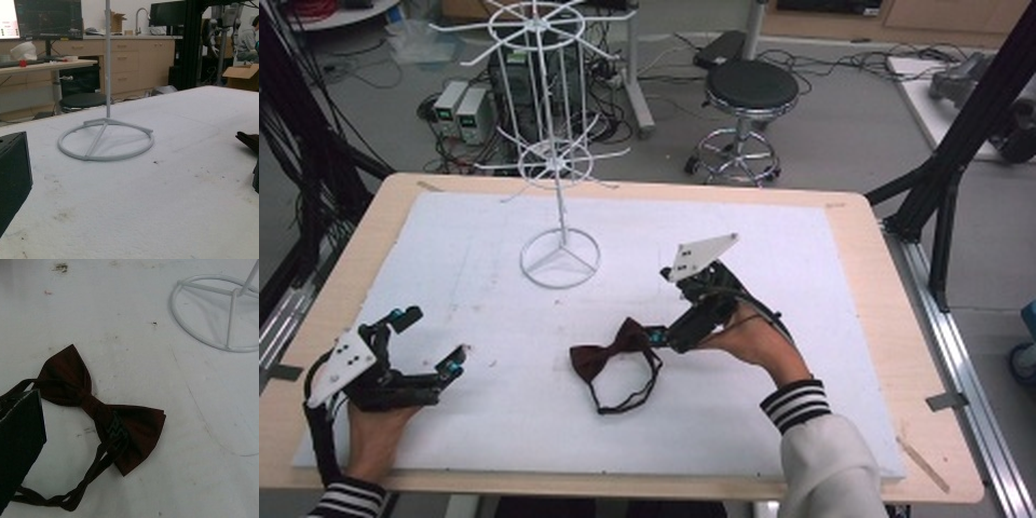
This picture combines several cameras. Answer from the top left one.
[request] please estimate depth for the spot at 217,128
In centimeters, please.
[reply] 38.6
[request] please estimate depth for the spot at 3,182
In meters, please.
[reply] 0.074
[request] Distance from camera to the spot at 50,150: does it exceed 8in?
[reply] Yes
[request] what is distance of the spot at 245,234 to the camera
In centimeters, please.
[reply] 17.8
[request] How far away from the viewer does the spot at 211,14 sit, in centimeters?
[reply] 325.9
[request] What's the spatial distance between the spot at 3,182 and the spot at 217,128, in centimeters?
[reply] 36.2
